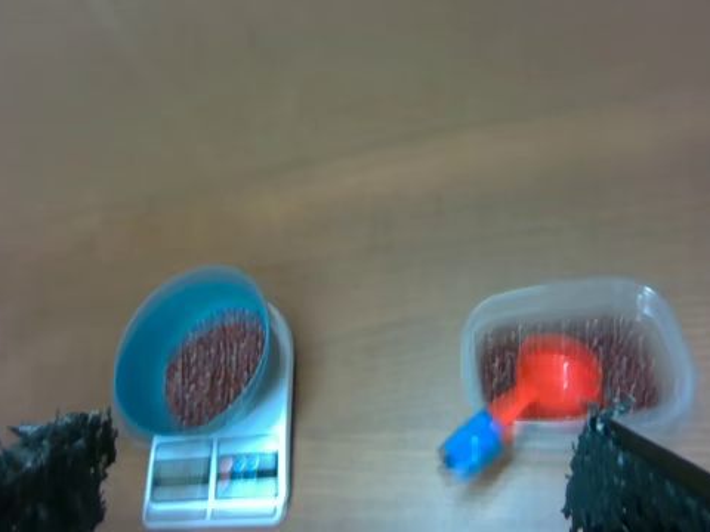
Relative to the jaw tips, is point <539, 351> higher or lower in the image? higher
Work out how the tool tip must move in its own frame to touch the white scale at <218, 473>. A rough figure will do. left: 13 centimetres; down: 31 centimetres; forward: 27 centimetres
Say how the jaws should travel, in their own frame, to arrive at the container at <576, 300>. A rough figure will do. right: 19 centimetres; down: 13 centimetres; forward: 29 centimetres
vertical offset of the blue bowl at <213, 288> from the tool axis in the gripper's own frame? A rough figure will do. down: 16 centimetres
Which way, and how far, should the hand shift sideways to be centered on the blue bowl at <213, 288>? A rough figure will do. left: 14 centimetres
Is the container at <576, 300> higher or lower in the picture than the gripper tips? higher
